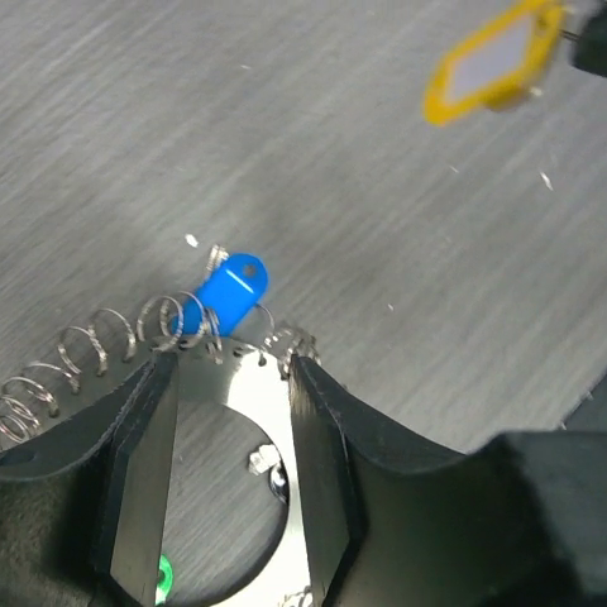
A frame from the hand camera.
Q: Suppose an object were set at the exact midpoint of the yellow-tagged key @ (491, 70) and the blue-tagged key @ (235, 285). Would it show up left of the yellow-tagged key @ (491, 70) in the image?
A: yes
Q: Suppose a tracker confused the two and placed the yellow-tagged key @ (491, 70) at the blue-tagged key @ (235, 285)'s location. In the image, is its error toward the left or right?
A: left
Q: If a depth map placed the yellow-tagged key @ (491, 70) at the distance where the blue-tagged key @ (235, 285) really is, would the mapped distance for the yellow-tagged key @ (491, 70) be too low or too high?
A: too high
